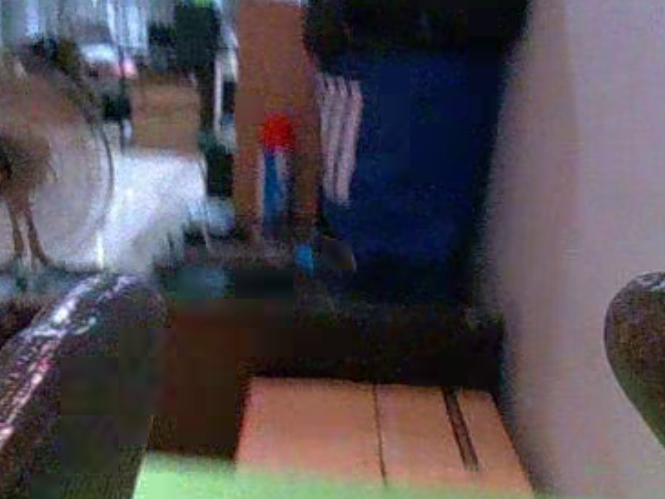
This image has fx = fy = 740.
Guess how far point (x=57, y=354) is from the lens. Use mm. Roughly 76 millimeters.
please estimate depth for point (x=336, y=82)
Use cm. Maybe 113.3 centimeters.
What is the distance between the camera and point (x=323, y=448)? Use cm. 85.1 centimeters.
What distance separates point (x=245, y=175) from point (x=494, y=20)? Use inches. Approximately 19.5 inches.
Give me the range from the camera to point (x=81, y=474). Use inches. Close to 2.9 inches.
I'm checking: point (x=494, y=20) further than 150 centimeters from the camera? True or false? false
